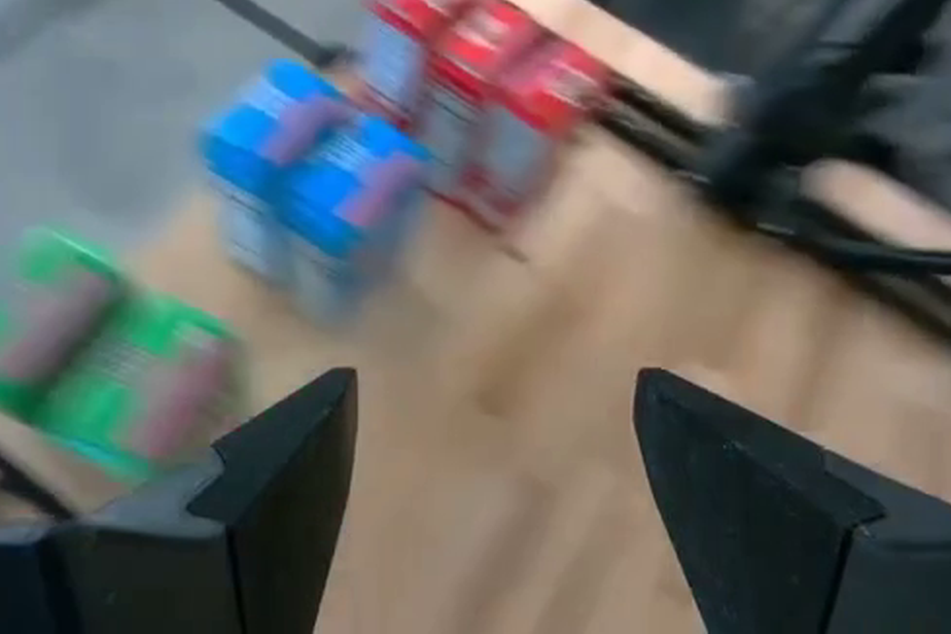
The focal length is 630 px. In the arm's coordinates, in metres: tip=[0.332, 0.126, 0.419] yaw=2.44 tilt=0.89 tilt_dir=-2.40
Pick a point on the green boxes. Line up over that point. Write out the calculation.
Green boxes: at (84, 351)
Where the gripper would land: (380, 601)
Gap right in the image ≈ -0.144 m
Gap up in the image ≈ 0.076 m
Image right, in the arm's axes = (cos(yaw), sin(yaw)) = (cos(2.44), sin(2.44)) = (-0.764, 0.645)
Image up, in the arm's axes = (-sin(yaw), cos(yaw)) = (-0.645, -0.764)
Move = gap right × image right + gap up × image up = -0.144 × (-0.764, 0.645) + 0.076 × (-0.645, -0.764) = (0.061, -0.151) m
Target = tip + move = (0.332, 0.126) + (0.061, -0.151) = (0.393, -0.025) m
Length of the move = √(0.061² + (-0.151)²) = 0.163 m
Lined up to begin with (within 0.02 m)? 0.163 ≥ 0.02, so no
